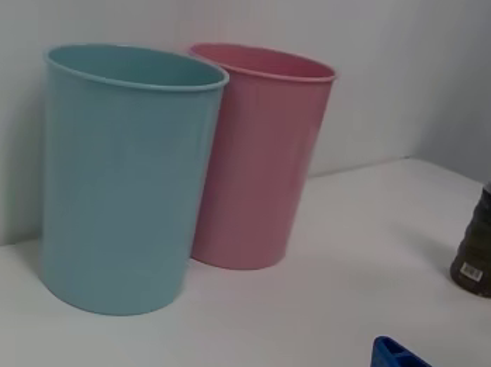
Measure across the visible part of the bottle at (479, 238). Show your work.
Actual size ≈ 11.3 cm
Opposite edges: (479, 197), (479, 295)
Size in pixels = 295 − 197 = 98 px
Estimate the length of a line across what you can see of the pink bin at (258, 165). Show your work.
Actual size ≈ 25.5 cm
Opposite edges: (263, 48), (263, 267)
Size in pixels = 267 − 48 = 219 px
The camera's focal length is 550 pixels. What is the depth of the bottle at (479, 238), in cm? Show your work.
Depth = focal length × actual size ÷ size in pixels = 550 × 11.3 ÷ 98 = 63.4 cm
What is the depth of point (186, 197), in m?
0.481
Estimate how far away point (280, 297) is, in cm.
56.6
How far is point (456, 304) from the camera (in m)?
0.605
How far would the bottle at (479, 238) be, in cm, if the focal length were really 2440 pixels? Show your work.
Depth = focal length × actual size ÷ size in pixels = 2440 × 11.3 ÷ 98 = 281.3 cm
